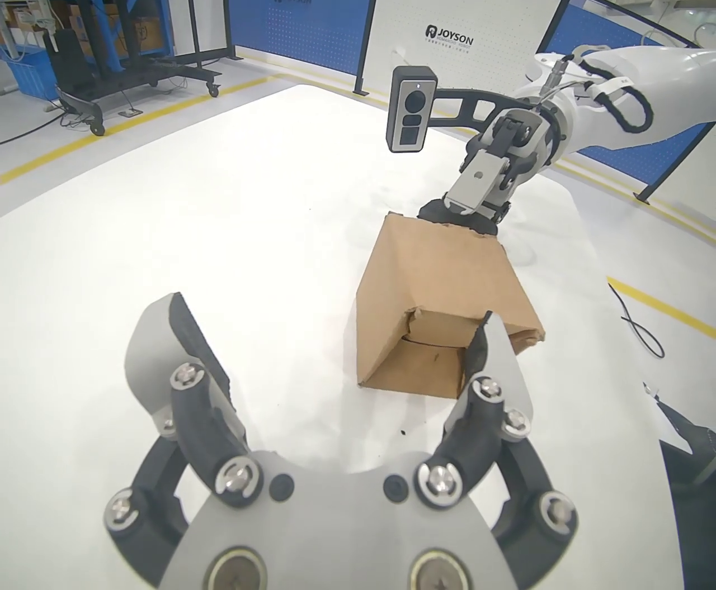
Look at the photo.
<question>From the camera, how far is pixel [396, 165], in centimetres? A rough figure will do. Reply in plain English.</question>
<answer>Pixel [396, 165] lies at roughly 40 cm from the camera.</answer>
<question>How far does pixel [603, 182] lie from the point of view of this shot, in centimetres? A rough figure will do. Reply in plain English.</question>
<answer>Pixel [603, 182] lies at roughly 234 cm from the camera.</answer>
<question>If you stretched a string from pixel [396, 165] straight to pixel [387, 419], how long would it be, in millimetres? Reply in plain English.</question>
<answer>In the real scene, pixel [396, 165] and pixel [387, 419] are separated by 367 mm, point to point.</answer>
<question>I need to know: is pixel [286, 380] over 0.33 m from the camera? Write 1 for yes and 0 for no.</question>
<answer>0</answer>
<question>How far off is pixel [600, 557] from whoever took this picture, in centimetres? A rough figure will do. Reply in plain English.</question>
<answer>Along the camera's viewing axis, pixel [600, 557] is 14 cm out.</answer>
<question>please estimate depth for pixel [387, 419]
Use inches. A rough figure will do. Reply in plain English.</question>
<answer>Relative to the camera, pixel [387, 419] sits at a depth of 7 in.</answer>
